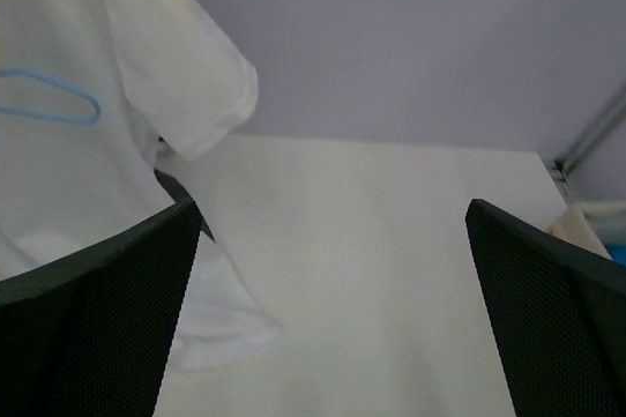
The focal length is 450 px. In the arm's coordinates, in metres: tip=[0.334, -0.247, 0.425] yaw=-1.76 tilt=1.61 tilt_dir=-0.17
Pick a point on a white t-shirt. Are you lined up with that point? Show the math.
White t-shirt: pixel (88, 7)
Spot straight below the gripper: below the picture
Error right in the picture ≈ -0.163 m
Error up in the picture ≈ 0.200 m
Picture right, in the arm's axes = (cos(yaw), sin(yaw)) = (cos(-1.76), sin(-1.76)) = (-0.188, -0.982)
Picture up, in the arm's axes = (-sin(yaw), cos(yaw)) = (0.982, -0.188)
Move = error right × picture right + error up × picture up = -0.163 × (-0.188, -0.982) + 0.200 × (0.982, -0.188) = (0.227, 0.122) m
Target = tip + move = (0.334, -0.247) + (0.227, 0.122) = (0.561, -0.125) m
Length of the move = √(0.227² + 0.122²) = 0.258 m
Lined up (within 0.02 m)? 0.258 ≥ 0.02, so no
